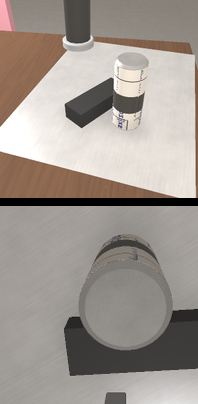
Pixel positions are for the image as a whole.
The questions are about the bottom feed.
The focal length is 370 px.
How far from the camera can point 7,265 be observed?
0.34 meters

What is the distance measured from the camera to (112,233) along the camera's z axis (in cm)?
32.5

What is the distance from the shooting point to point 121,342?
21.0cm

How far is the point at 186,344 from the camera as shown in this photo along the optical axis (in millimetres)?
316

